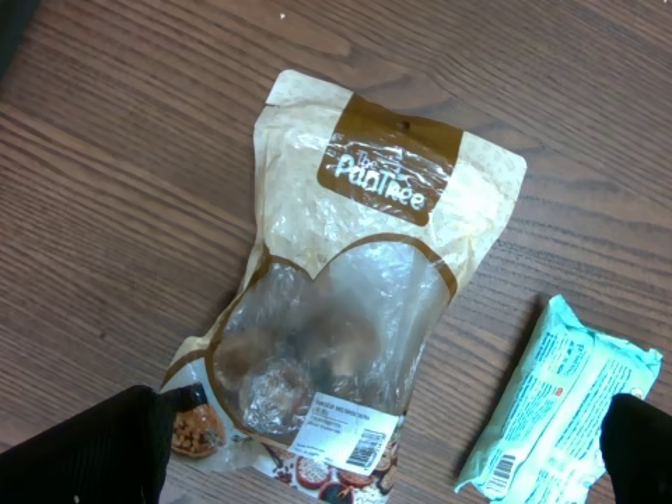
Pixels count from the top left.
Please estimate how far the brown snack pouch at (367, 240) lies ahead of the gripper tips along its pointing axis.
15.8 cm

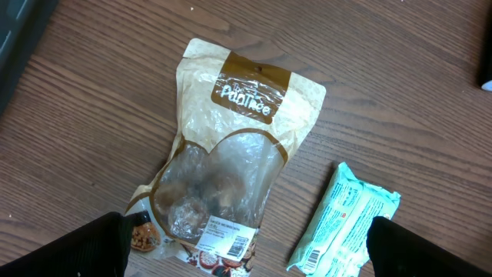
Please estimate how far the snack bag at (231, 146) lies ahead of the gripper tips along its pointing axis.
14.7 cm

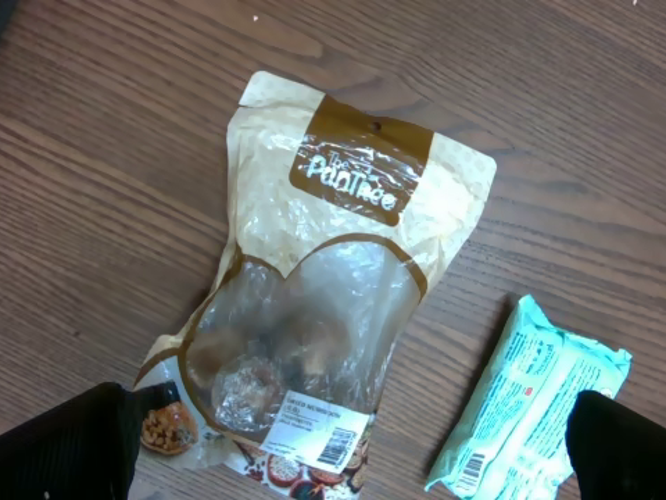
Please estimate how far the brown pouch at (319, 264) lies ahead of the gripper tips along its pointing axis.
14.8 cm

